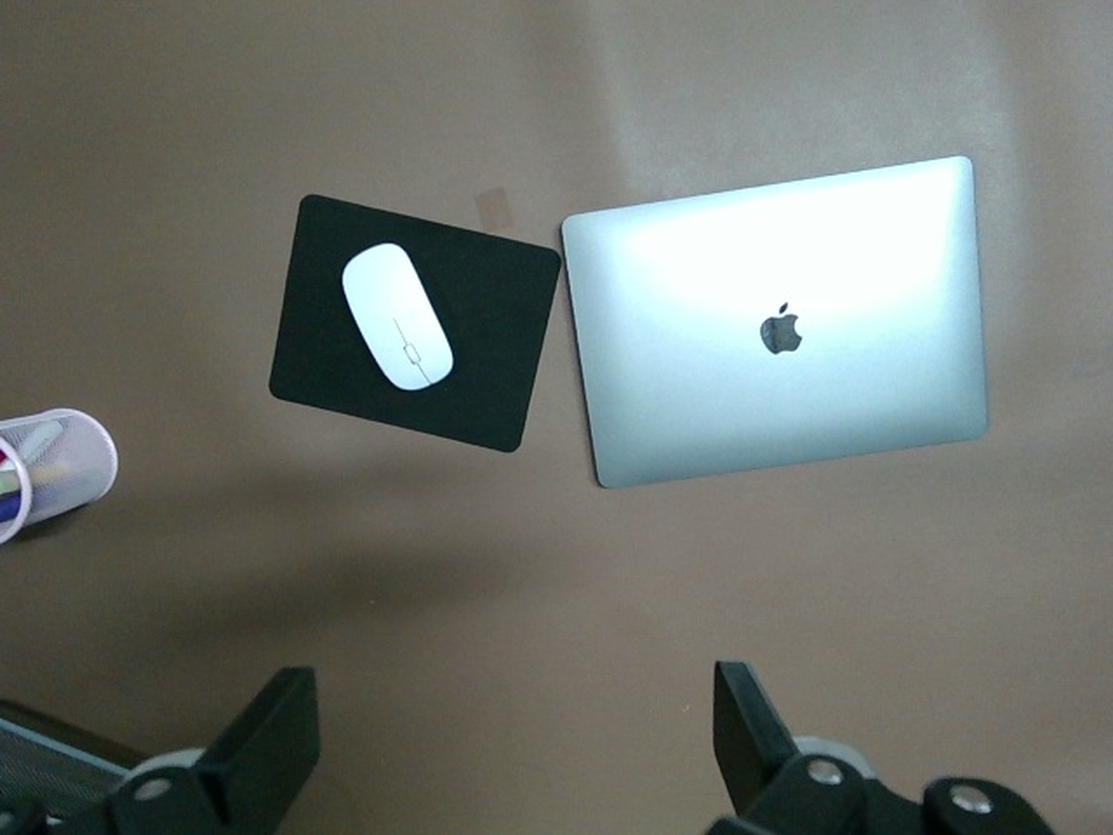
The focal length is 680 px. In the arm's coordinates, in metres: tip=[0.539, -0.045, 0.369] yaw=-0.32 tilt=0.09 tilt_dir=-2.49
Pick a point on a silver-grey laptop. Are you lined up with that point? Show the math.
Silver-grey laptop: at (790, 322)
Where the gripper would land: (573, 426)
Gap right in the picture ≈ 0.164 m
Gap up in the picture ≈ 0.078 m
Picture right, in the arm's axes = (cos(yaw), sin(yaw)) = (cos(-0.32), sin(-0.32)) = (0.949, -0.315)
Picture up, in the arm's axes = (-sin(yaw), cos(yaw)) = (0.315, 0.949)
Move = gap right · picture right + gap up · picture up = 0.164 · (0.949, -0.315) + 0.078 · (0.315, 0.949) = (0.180, 0.022) m
Target = tip + move = (0.539, -0.045) + (0.180, 0.022) = (0.719, -0.023) m
Distance to move = √(0.180² + 0.022²) = 0.181 m
Lined up (within 0.02 m)? 0.181 ≥ 0.02, so no
